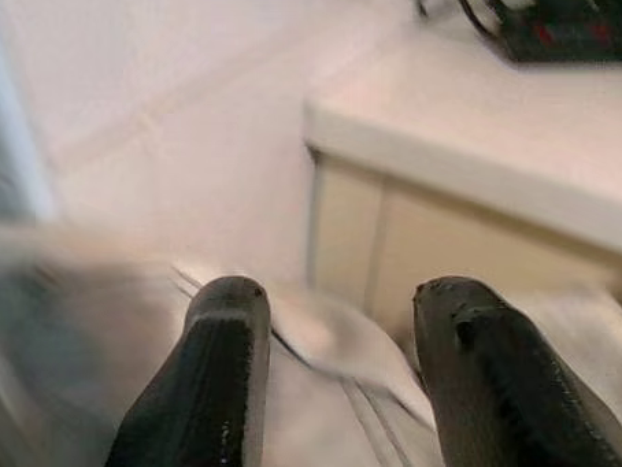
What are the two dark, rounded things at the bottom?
They are the fingers of the gripper.
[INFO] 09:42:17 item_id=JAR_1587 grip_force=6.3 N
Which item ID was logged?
The logged item ID is JAR_1587.
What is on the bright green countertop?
The countertop is white rather than green, and a black object with red parts is on it.
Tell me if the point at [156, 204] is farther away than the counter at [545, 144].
no
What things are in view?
Gripper fingers, a counter, a black object, pale crumpled material
